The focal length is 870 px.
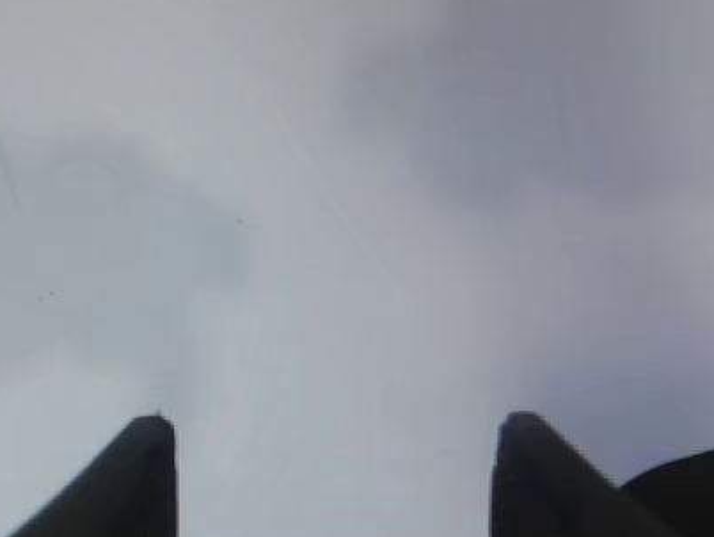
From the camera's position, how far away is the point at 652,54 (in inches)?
10.21

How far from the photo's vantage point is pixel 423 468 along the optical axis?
25.7 cm

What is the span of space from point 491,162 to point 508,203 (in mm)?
13

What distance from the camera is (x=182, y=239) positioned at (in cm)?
24.2

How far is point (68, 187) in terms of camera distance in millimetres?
236

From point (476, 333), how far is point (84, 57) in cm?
13.5

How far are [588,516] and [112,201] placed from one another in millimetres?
178

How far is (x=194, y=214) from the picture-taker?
24.2cm

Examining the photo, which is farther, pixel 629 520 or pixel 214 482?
pixel 214 482

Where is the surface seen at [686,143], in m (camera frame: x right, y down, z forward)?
(0.097, -0.037, 0.263)

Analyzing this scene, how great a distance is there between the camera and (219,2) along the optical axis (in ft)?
0.784

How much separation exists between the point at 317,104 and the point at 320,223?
34 mm

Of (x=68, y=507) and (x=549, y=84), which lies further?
(x=549, y=84)

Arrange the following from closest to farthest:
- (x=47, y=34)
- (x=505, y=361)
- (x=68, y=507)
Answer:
(x=68, y=507) < (x=47, y=34) < (x=505, y=361)

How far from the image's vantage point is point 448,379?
0.840 ft

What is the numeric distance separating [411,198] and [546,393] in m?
0.070

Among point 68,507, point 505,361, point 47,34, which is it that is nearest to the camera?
point 68,507

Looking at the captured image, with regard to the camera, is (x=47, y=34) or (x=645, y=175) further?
(x=645, y=175)

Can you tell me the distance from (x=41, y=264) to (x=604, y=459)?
172mm

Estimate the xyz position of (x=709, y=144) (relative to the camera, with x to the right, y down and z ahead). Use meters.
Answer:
(0.104, -0.037, 0.264)

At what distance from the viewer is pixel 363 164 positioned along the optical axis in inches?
9.77

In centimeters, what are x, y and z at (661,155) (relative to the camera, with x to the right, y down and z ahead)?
(9.0, -3.3, 26.2)

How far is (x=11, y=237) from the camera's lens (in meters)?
0.234
